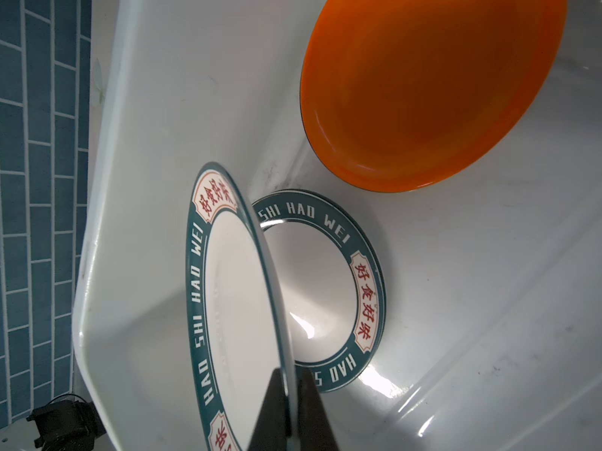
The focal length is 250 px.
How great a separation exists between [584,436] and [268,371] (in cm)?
17.4

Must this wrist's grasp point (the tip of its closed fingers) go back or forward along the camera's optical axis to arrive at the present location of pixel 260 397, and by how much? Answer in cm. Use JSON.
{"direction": "forward", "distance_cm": 4.9}

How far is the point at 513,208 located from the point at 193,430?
0.29 m

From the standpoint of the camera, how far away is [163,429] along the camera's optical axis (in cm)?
20.2

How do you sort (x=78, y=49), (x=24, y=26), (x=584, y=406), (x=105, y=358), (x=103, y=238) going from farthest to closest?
(x=78, y=49)
(x=24, y=26)
(x=105, y=358)
(x=103, y=238)
(x=584, y=406)

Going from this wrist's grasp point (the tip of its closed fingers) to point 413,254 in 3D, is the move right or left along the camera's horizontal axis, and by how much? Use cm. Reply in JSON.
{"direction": "right", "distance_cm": 9.3}

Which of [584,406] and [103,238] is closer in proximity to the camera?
[584,406]

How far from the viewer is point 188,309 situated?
19.8 centimetres

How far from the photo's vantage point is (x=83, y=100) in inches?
21.74

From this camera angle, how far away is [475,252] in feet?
0.59

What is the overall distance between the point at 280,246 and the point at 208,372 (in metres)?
0.13

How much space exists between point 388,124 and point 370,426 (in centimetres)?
24.1

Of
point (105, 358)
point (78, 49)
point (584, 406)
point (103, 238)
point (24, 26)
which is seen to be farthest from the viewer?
point (78, 49)

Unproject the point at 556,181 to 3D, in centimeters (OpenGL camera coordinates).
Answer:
(15.0, 2.4, -15.8)

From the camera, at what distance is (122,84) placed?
153 millimetres

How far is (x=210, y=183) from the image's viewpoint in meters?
0.14

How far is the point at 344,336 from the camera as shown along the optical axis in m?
0.23

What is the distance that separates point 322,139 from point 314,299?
5.54 inches

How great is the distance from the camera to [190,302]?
0.642ft

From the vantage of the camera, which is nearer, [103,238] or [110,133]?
[110,133]

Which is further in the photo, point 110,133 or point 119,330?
point 119,330

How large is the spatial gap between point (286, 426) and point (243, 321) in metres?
0.09

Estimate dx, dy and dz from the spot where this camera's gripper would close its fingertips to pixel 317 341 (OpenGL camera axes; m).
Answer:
(0.022, -0.053, -0.155)

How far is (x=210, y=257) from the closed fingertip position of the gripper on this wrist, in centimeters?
10.4

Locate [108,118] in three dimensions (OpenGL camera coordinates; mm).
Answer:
(-125, 65, -162)

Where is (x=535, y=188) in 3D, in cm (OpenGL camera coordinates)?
(14.2, 2.1, -16.4)

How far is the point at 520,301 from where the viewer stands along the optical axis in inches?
6.65
